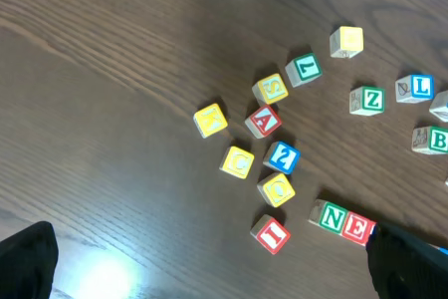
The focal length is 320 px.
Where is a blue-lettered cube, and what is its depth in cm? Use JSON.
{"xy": [416, 86], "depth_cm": 40.8}
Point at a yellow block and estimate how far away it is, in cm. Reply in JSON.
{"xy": [210, 121], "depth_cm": 37.7}
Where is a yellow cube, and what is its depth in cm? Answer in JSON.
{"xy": [237, 162], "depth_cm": 37.3}
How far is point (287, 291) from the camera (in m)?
0.39
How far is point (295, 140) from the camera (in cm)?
41.5
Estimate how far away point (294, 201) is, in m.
0.41
